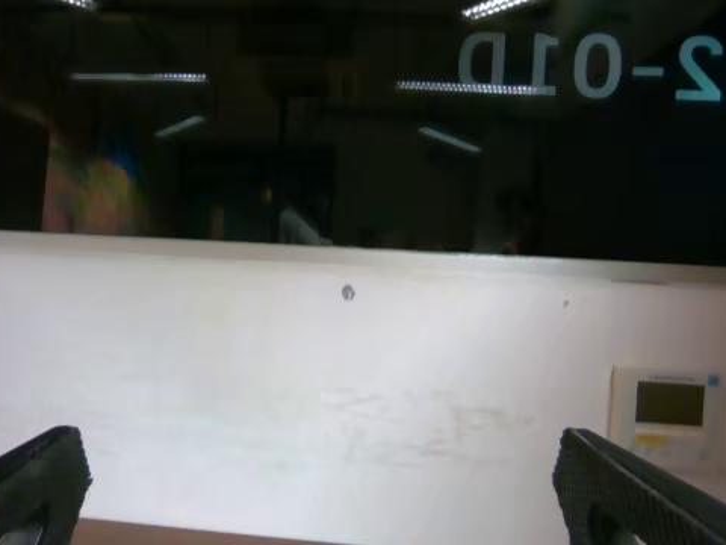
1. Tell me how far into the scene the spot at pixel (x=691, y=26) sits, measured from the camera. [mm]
The spot at pixel (x=691, y=26) sits about 707 mm away.
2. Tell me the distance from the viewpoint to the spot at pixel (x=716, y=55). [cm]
It's about 70.9 cm away.
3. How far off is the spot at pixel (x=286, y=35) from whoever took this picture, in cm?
It's about 70.0 cm away.
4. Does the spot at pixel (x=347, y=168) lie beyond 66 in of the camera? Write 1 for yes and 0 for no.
0
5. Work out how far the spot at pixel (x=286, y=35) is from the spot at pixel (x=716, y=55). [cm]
It's about 59.1 cm.
